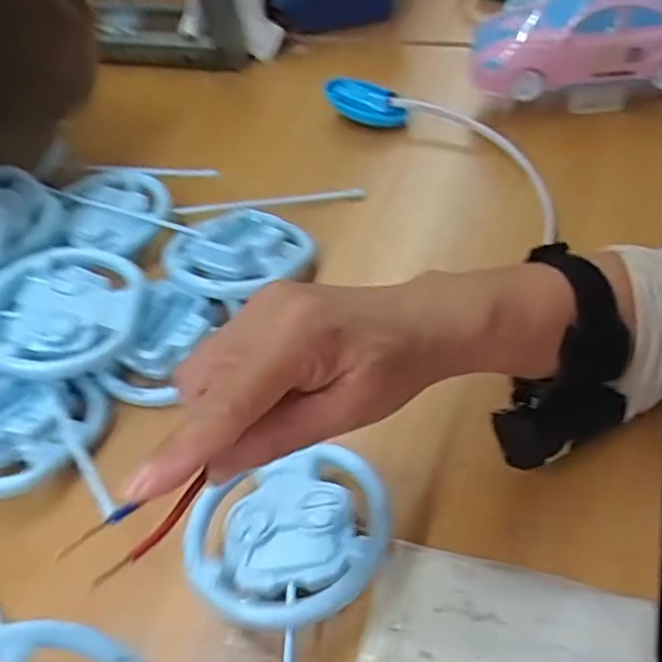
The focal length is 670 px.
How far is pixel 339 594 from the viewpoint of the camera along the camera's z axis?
1.054 ft

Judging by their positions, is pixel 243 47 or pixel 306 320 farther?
pixel 243 47

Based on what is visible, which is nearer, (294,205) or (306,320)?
(306,320)

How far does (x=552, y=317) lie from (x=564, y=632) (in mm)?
153

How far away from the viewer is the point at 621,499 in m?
0.356

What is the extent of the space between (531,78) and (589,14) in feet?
0.200

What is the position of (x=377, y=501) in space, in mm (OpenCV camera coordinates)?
(24, 88, 346)

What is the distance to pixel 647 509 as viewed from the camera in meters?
0.350

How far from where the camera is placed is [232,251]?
0.468 m

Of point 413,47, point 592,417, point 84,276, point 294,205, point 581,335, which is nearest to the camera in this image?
point 581,335

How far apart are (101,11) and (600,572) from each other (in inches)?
29.24

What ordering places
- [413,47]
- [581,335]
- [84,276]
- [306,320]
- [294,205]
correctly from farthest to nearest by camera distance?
[413,47] > [294,205] > [84,276] > [581,335] > [306,320]

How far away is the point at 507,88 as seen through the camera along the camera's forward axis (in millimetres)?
544

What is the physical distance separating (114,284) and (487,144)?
0.315m

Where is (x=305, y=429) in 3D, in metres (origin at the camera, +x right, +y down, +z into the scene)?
(-0.009, 0.037, 0.254)

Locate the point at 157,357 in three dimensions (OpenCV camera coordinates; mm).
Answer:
(-111, 17, 444)

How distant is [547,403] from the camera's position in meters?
0.335

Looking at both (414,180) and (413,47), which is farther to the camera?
(413,47)

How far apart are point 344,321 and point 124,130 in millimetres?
529

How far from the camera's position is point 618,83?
0.529m

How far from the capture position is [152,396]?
0.447m

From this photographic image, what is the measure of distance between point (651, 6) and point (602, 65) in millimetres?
51

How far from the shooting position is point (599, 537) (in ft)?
1.163
